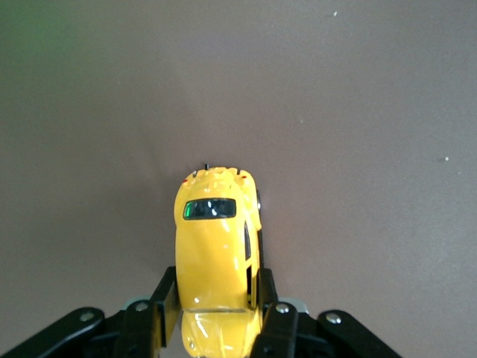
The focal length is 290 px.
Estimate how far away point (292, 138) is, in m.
0.17
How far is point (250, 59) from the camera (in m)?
0.17
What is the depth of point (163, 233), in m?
0.18
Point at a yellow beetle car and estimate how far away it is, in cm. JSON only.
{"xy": [218, 199], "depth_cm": 13.9}
